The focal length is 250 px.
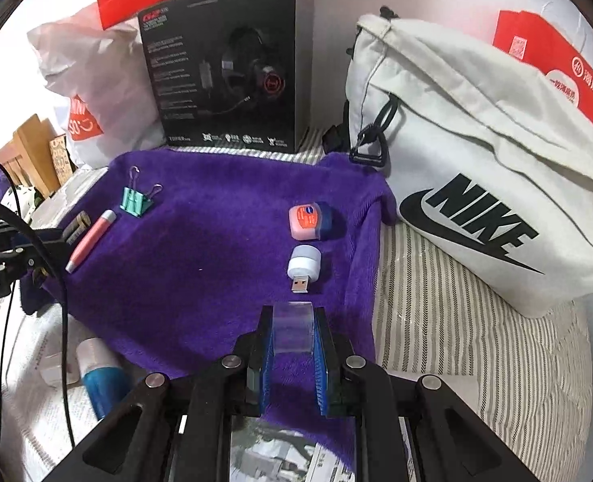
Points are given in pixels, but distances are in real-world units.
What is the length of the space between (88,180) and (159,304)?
32.0 cm

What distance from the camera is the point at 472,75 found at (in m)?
0.127

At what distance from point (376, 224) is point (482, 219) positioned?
0.292 ft

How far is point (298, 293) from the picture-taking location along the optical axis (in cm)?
18.4

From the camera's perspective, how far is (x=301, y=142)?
0.334m

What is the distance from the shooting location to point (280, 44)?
202mm

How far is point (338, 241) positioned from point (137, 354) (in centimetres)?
17.9

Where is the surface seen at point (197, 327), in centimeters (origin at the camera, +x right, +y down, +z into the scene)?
(-7.3, 6.3, 16.5)

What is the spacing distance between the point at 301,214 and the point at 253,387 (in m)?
0.161

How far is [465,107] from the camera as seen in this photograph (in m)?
0.144

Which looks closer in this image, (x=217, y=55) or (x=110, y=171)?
(x=217, y=55)

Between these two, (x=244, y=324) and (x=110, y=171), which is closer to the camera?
(x=244, y=324)

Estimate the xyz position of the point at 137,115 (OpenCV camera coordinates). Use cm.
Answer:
(-23.5, -19.0, 28.0)

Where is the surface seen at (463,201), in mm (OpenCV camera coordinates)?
(128, -32, 158)

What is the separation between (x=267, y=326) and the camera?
0.096 metres

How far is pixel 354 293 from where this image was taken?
6.32 inches

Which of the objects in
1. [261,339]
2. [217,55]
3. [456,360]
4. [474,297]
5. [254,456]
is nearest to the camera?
[261,339]

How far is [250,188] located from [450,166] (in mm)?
189

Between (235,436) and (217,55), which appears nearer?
(235,436)

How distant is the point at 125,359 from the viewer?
0.478ft

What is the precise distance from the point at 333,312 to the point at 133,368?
0.532ft

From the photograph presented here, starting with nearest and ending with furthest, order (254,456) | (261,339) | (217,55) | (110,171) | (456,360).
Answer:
(261,339), (254,456), (456,360), (217,55), (110,171)

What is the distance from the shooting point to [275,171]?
24.0 centimetres
